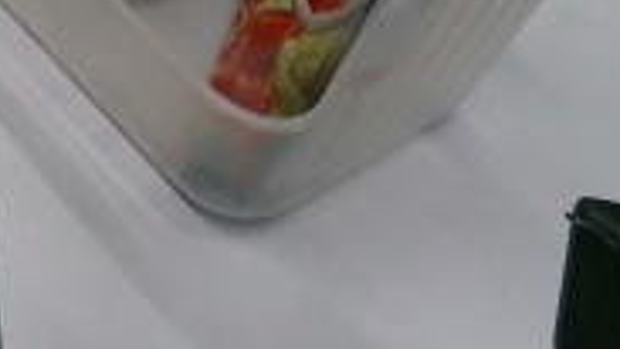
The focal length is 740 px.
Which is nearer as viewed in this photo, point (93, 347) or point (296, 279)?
point (93, 347)

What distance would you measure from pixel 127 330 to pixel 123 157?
6.1cm

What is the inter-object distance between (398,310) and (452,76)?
0.08 metres

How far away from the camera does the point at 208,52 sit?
0.27 m

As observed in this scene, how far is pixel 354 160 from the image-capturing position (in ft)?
0.77

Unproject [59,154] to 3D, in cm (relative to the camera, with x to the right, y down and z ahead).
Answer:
(-7.8, -0.6, 22.0)

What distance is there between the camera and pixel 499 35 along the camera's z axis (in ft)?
0.80

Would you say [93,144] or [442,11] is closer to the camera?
[442,11]

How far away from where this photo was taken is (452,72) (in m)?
0.23

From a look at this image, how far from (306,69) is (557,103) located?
6.91 inches

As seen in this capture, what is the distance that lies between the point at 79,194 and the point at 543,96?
0.644 ft

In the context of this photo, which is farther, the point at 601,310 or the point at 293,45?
the point at 293,45

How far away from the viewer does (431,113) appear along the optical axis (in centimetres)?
25.9

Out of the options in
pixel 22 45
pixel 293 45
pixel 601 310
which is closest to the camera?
pixel 601 310

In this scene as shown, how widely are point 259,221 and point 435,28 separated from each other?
0.257 ft

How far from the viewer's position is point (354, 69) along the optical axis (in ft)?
0.56

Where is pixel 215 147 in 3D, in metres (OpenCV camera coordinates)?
(-0.025, -0.007, 0.191)

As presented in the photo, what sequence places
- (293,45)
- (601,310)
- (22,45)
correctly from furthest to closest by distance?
(22,45) > (293,45) > (601,310)

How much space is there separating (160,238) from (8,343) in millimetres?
53

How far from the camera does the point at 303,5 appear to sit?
185mm

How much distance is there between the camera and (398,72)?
0.20m

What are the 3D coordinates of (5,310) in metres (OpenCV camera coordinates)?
(-0.079, 0.035, 0.181)

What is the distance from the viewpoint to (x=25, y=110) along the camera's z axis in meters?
0.23
